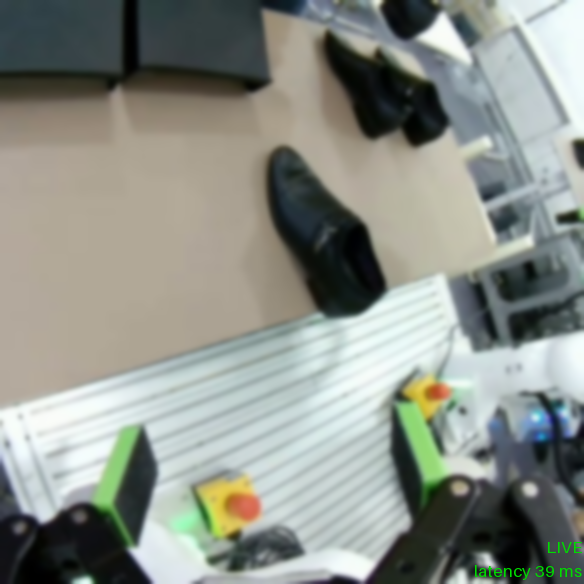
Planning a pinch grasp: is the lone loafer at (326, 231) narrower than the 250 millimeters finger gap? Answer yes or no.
yes

